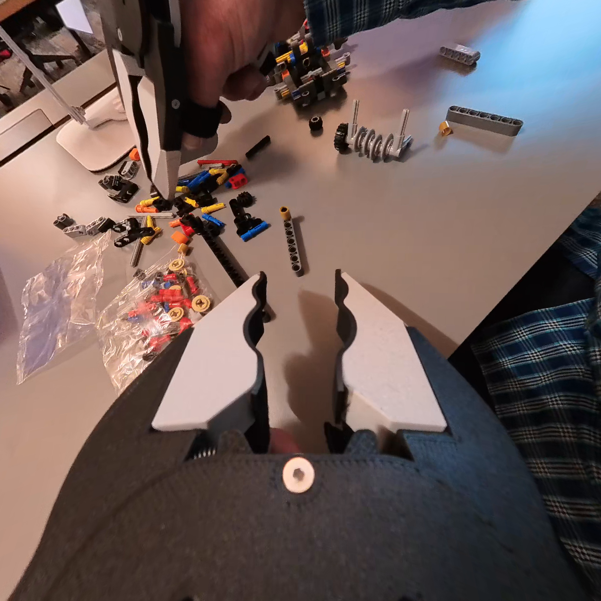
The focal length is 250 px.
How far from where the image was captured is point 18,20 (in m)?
1.134

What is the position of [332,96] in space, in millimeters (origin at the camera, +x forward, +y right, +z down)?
(263, 34, -213)

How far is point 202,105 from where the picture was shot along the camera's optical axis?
184mm

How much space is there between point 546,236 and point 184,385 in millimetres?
214

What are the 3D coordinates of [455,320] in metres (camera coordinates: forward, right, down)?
(0.149, 0.092, 0.012)

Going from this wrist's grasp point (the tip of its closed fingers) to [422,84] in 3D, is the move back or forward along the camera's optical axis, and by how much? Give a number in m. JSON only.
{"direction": "forward", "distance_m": 0.088}

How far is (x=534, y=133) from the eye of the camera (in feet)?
0.621

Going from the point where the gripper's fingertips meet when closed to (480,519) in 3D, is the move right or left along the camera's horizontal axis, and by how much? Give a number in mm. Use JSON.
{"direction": "right", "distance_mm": 31}

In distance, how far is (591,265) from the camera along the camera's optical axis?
0.741 feet

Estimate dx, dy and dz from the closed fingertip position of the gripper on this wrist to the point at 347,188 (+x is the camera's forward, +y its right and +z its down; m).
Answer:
(0.057, 0.039, -0.077)

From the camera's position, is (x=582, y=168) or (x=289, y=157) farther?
(x=289, y=157)

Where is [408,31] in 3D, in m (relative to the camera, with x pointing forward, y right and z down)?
(0.280, 0.120, -0.299)

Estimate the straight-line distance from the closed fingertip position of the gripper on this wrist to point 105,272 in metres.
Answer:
0.195

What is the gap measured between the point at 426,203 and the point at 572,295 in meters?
0.164

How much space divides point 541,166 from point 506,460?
0.217 meters

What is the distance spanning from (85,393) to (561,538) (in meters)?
0.321

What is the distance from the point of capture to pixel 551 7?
0.798 feet

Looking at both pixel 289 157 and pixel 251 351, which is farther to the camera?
pixel 289 157

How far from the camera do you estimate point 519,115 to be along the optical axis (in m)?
0.199

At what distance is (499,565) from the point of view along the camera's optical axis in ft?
0.128

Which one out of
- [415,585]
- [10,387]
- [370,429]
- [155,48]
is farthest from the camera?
[10,387]

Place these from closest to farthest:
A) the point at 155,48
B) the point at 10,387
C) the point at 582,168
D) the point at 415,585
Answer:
the point at 415,585 < the point at 155,48 < the point at 582,168 < the point at 10,387

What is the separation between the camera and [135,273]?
22.1cm

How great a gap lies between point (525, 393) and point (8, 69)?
541.9 centimetres

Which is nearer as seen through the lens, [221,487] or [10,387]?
[221,487]

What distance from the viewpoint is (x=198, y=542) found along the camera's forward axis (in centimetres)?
4.1

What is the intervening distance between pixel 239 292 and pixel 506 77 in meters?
0.300
